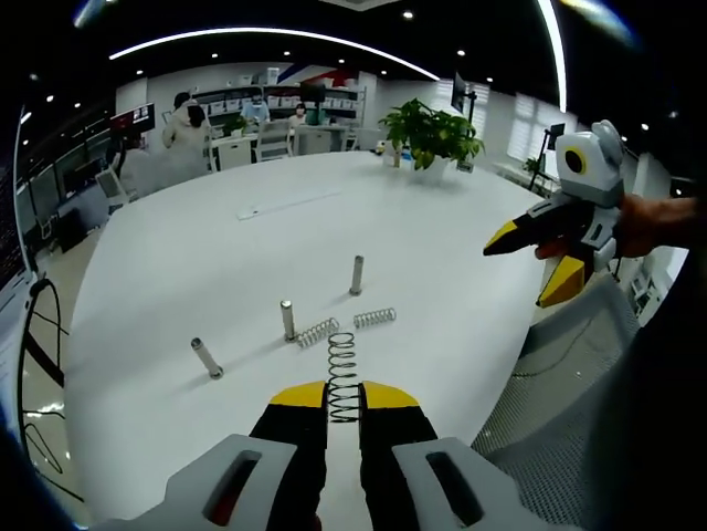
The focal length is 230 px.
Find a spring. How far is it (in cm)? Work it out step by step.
Pixel: (327, 326)
Edge pixels: (297, 343), (339, 322)
Size in the image = √((339 - 297)² + (343 - 322)²) = 47 px
Physical size ≈ 5.7 cm
Depth = focal length · physical size / size in the image = 230 · 5.7 / 47 = 27.9 cm
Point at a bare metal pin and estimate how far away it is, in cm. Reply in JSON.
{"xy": [355, 290], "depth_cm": 32.1}
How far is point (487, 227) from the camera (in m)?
0.569
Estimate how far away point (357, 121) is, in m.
5.798
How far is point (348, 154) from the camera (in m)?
1.216
